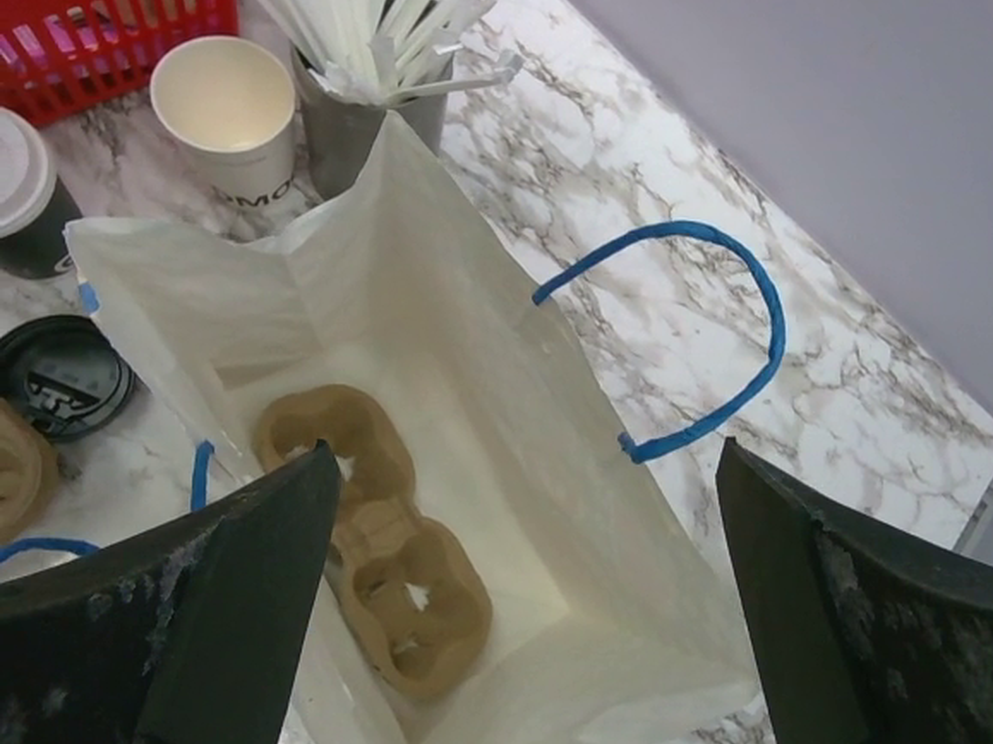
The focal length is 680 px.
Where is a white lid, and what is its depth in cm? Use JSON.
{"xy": [28, 172], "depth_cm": 39.4}
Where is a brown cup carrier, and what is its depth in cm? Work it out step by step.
Location: (414, 597)
Edge pixels: (301, 393), (457, 681)
Size in the image = √((457 − 301)² + (681 − 393)²) = 328 px
Actual size ≈ 22.1 cm
Distance = focal length × actual size / size in the image = 680 × 22.1 / 328 = 45.8 cm
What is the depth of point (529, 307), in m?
0.298
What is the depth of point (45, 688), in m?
0.064
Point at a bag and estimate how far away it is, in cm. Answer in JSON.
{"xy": [390, 294], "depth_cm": 42.6}
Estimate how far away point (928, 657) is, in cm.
6.6
